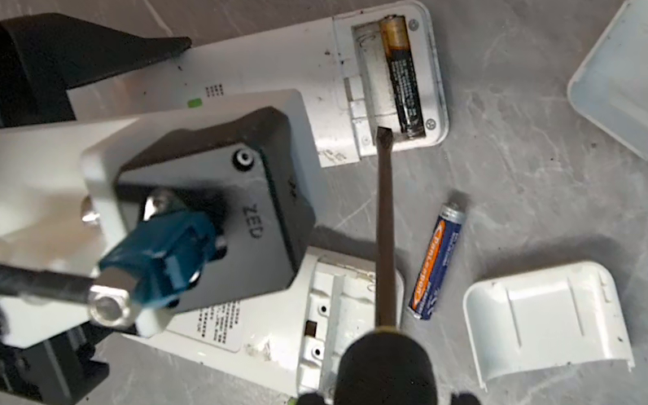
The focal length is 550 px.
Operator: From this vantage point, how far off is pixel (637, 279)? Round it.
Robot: Approximately 19 centimetres.
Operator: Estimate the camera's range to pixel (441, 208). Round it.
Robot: Its depth is about 22 centimetres.
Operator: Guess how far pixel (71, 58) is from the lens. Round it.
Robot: Estimated at 17 centimetres.
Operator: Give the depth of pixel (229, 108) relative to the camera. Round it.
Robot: About 13 centimetres.
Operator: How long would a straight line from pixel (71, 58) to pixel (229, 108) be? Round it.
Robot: I get 7 centimetres.
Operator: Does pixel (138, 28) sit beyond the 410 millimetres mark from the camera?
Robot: No.
